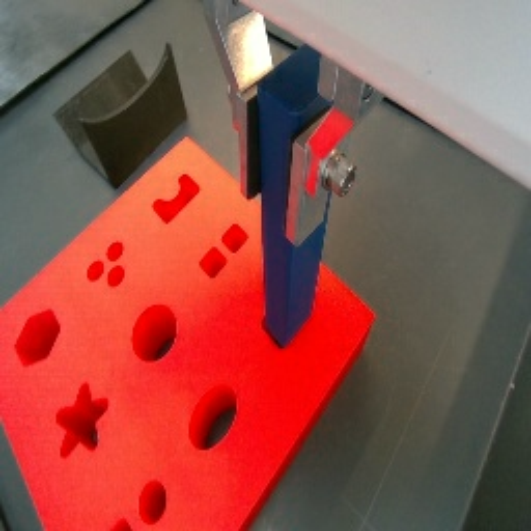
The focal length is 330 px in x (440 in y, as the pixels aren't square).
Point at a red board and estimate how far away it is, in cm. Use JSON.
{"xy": [121, 357], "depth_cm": 24.3}
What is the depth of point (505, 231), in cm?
31.8
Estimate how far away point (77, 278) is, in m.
0.275
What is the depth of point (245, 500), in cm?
19.9
